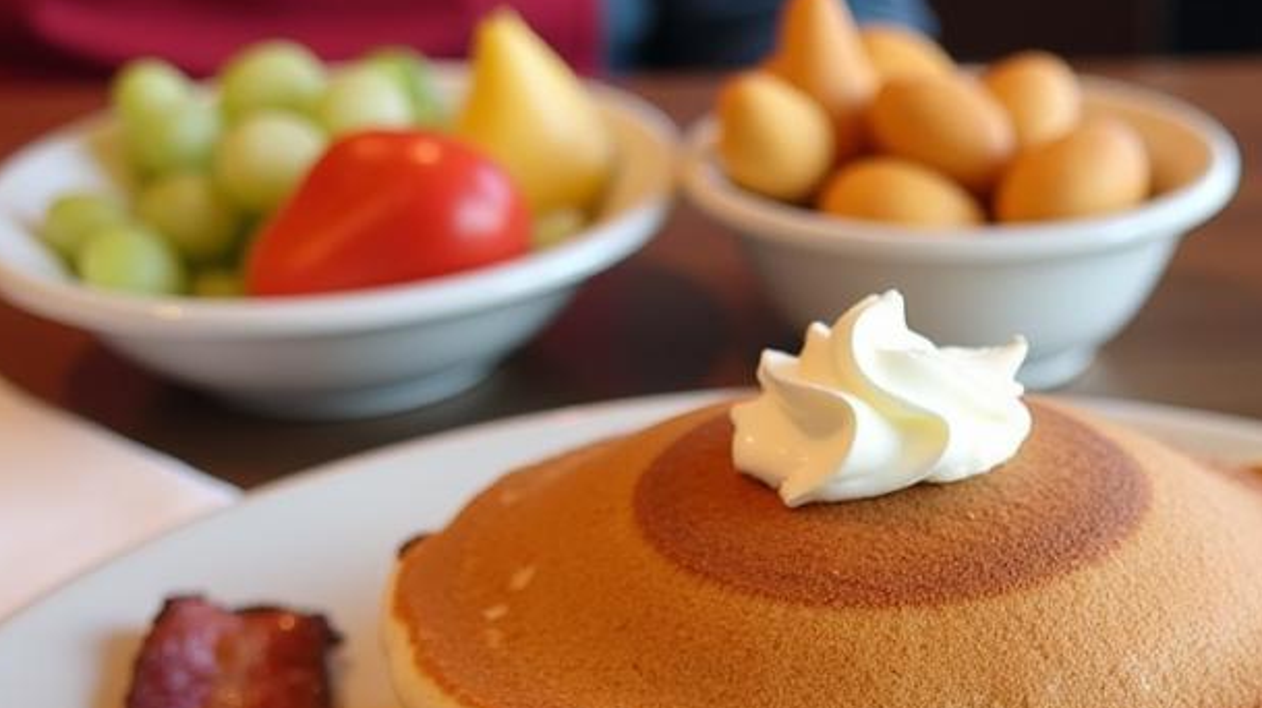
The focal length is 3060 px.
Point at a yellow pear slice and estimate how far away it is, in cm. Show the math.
Pixel: (535, 119)
Edge pixels: (481, 21), (587, 214)
Span in the image = sqrt((587 - 481)^2 + (214 - 21)^2) = 220 px
Real span ≈ 4.4 cm
Depth = focal length * real span / span in the image = 3060 * 4.4 / 220 = 61.2 cm
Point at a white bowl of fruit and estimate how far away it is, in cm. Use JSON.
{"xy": [326, 216], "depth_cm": 56.4}
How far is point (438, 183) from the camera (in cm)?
56.4
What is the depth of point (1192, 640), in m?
0.419
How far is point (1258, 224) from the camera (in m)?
0.670
